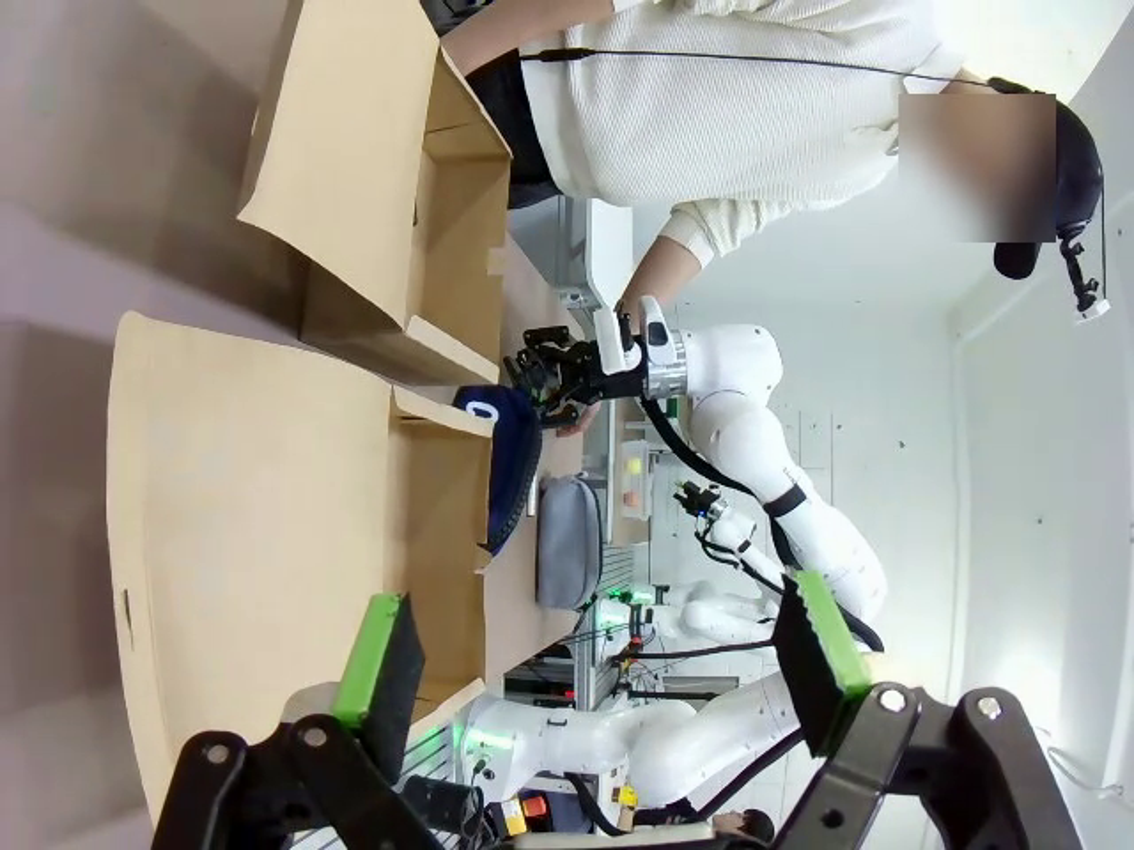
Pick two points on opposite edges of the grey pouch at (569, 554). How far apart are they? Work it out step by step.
Real size ≈ 20.8 cm
Edges: (569, 477), (569, 608)
Size in pixels = 608 - 477 = 131 px
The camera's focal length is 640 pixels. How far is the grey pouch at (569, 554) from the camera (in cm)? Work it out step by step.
Distance from the camera = focal length × real size / size in pixels = 640 × 20.8 / 131 = 101.6 cm
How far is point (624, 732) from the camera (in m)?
0.961
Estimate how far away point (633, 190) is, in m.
0.839
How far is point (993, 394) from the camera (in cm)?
291.9
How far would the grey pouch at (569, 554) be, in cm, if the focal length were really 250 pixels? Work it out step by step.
Distance from the camera = focal length × real size / size in pixels = 250 × 20.8 / 131 = 39.7 cm
